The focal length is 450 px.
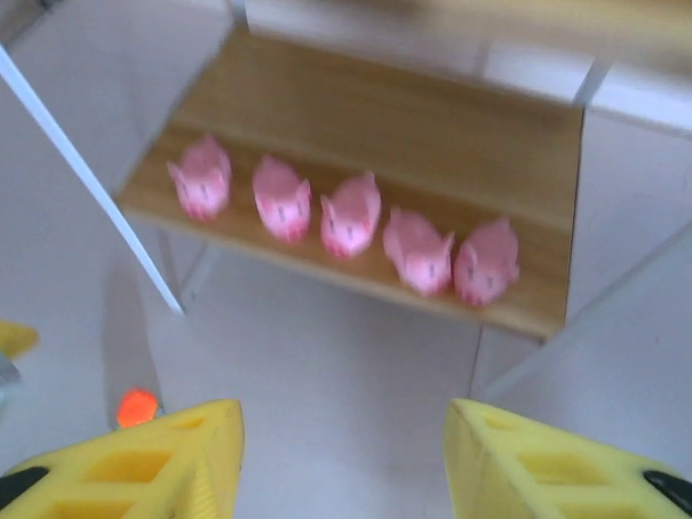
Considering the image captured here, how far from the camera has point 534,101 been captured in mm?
342

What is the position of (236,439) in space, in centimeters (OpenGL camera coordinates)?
(-2.2, -3.6, -8.8)

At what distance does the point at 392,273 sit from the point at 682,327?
1.141ft

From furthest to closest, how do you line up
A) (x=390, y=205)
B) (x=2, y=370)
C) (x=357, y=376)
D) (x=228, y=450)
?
(x=357, y=376) → (x=390, y=205) → (x=2, y=370) → (x=228, y=450)

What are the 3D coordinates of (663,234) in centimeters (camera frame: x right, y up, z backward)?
(34.4, 2.7, -48.7)

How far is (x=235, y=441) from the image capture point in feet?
0.284

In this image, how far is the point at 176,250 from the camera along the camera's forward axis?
17.82 inches

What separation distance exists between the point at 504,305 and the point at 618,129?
43.4 cm

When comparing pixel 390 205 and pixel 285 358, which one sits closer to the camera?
pixel 390 205

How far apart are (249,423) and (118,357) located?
13.5 cm

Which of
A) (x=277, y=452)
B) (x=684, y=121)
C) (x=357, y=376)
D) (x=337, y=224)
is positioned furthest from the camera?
(x=684, y=121)

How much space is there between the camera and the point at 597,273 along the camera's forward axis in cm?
46.0

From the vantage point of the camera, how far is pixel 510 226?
26.1 cm

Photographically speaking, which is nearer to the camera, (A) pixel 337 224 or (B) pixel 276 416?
(A) pixel 337 224

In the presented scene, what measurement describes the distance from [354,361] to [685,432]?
0.957ft

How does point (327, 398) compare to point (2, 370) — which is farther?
point (327, 398)

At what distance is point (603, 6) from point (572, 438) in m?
0.104

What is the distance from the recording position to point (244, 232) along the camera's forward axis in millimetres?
277

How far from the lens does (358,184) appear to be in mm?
269

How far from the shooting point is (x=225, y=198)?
0.922 ft

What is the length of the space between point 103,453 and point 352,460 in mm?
330

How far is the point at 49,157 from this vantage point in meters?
0.503

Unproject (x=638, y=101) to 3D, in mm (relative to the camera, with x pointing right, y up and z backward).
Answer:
(358, 194, -551)
